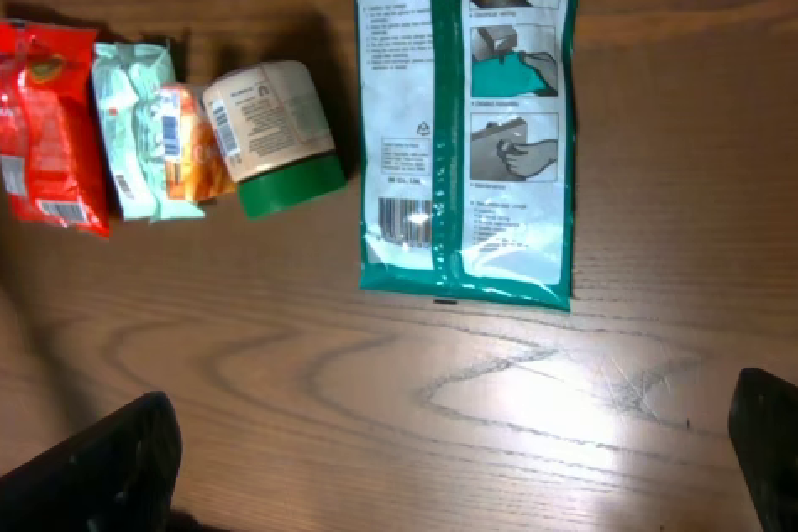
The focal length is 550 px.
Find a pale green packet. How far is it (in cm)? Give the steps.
Pixel: (133, 71)
Edge pixels: (126, 45), (162, 219)
Span in pixels = √((162 - 126)² + (219 - 45)²) = 178 px
Actual span ≈ 12.7 cm
Depth = focal length × actual span / span in pixels = 550 × 12.7 / 178 = 39.2 cm
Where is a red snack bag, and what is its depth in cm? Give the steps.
Pixel: (36, 54)
Edge pixels: (32, 24), (44, 220)
Span in pixels = √((44 - 32)² + (220 - 24)²) = 196 px
Actual span ≈ 15.1 cm
Depth = focal length × actual span / span in pixels = 550 × 15.1 / 196 = 42.4 cm
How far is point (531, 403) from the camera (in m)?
0.361
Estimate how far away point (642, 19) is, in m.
0.290
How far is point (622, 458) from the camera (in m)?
0.348
